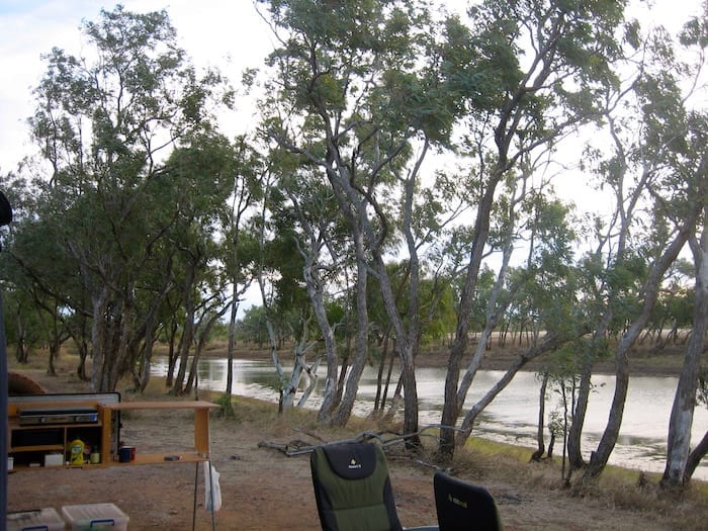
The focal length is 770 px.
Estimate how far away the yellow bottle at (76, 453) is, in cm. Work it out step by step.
Endpoints: (77, 438), (77, 465)
Real size ≈ 17.2 cm
Size in pixels = 465 − 438 = 27 px
Depth = focal length × real size / size in pixels = 770 × 17.2 / 27 = 490.5 cm
